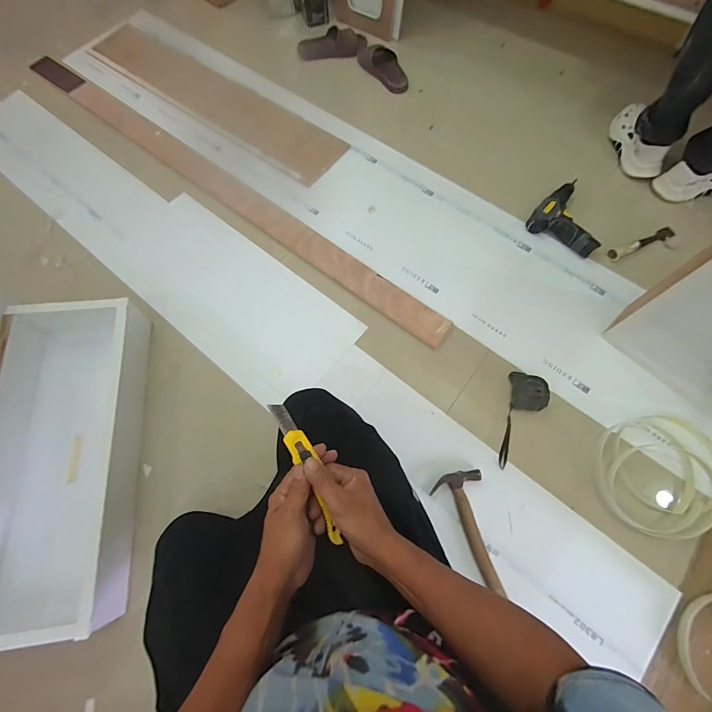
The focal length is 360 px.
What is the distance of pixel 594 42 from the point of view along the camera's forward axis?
1.29 meters

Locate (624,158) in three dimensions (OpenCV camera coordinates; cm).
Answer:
(78.5, -57.7, 104.4)

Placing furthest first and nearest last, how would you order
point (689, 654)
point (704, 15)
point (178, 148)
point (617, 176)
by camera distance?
point (178, 148)
point (617, 176)
point (704, 15)
point (689, 654)

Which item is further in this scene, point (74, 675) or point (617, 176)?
point (617, 176)

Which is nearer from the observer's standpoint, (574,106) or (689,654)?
(689,654)

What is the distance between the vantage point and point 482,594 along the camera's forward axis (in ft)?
1.17

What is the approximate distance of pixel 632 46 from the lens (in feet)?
4.17

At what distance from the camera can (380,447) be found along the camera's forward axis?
56.4 centimetres

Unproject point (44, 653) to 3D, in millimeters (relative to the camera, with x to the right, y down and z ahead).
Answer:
(-593, 567, 681)

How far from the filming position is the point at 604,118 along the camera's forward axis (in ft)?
3.55

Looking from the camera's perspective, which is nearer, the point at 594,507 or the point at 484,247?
the point at 594,507

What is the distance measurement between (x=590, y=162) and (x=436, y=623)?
123.0cm

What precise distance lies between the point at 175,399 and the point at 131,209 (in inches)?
25.28

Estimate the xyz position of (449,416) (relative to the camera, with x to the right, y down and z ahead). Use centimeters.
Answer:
(21.8, 14.2, 83.4)

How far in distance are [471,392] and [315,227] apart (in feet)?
2.02

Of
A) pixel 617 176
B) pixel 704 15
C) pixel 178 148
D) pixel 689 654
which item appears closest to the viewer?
pixel 689 654

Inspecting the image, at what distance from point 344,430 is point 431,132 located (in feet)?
3.42

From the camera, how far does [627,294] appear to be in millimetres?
893

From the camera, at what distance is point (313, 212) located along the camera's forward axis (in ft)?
3.39

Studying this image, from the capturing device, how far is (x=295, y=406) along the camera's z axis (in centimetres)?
63.1

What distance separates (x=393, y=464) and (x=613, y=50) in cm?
167.7

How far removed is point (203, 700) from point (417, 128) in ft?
4.50

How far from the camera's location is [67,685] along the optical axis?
0.66m
